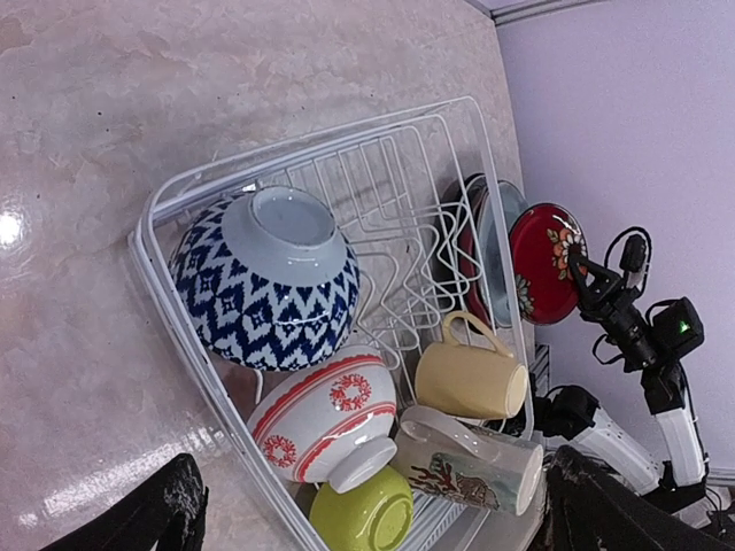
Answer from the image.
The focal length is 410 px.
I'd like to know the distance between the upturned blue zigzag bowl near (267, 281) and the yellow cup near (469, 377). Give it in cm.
27.0
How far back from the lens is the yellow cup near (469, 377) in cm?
38.8
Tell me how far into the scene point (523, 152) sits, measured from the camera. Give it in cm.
78.3
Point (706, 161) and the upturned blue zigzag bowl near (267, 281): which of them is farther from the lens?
point (706, 161)
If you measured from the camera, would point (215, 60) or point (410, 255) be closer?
point (215, 60)
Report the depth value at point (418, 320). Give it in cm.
46.0
